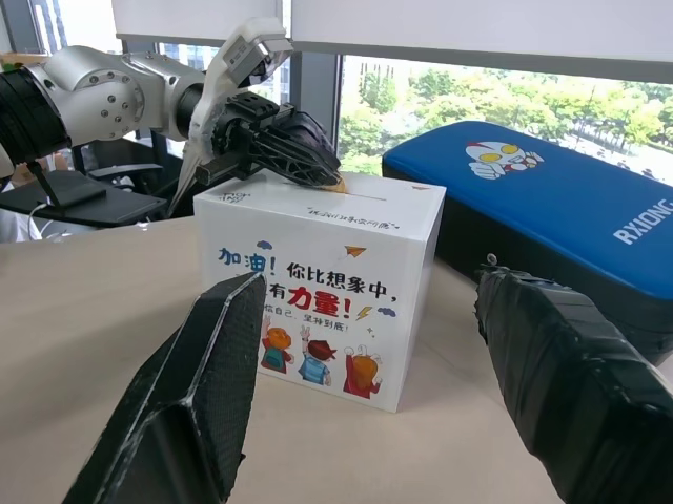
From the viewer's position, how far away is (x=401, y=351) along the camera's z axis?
28.2cm

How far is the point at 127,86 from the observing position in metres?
0.321

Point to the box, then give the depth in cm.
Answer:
(325, 284), 28.3 cm

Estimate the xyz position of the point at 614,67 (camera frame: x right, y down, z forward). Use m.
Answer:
(0.387, -0.259, 0.562)

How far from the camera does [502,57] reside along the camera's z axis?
2.251 feet

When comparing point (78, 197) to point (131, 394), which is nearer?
point (131, 394)

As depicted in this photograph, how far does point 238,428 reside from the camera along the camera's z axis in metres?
0.077

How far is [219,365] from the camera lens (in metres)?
0.070

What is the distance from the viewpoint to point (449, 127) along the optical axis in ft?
1.799

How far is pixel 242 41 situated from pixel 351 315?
20.2 centimetres

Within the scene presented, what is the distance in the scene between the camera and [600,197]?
0.385m

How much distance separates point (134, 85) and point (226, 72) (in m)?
0.082

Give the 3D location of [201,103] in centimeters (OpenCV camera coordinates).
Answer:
(-9.5, -11.3, 30.6)

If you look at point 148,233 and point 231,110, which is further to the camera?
point 148,233

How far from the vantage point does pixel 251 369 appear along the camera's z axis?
89 mm

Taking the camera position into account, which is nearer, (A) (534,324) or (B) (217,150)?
(A) (534,324)

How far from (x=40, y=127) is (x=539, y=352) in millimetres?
346

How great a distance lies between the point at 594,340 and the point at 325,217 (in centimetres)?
21.5
